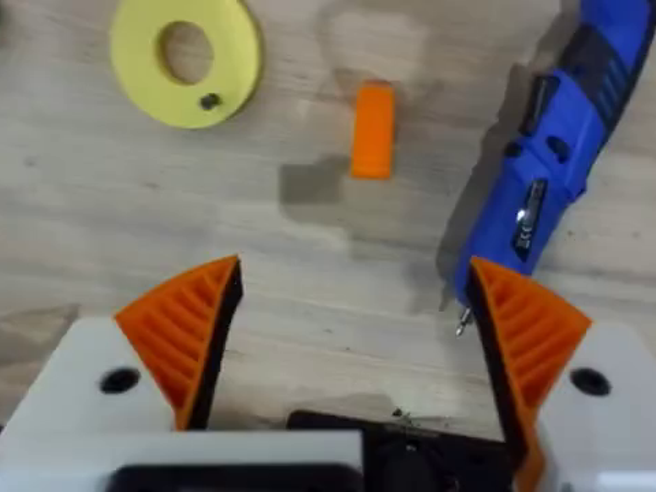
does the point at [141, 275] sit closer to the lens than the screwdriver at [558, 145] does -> no
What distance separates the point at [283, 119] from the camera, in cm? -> roughly 32.6 cm
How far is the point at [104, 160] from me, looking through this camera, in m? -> roughly 0.346 m
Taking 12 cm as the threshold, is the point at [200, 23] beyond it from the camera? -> yes
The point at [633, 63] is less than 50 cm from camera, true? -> yes
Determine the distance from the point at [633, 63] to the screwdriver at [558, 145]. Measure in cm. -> roughly 5.6 cm
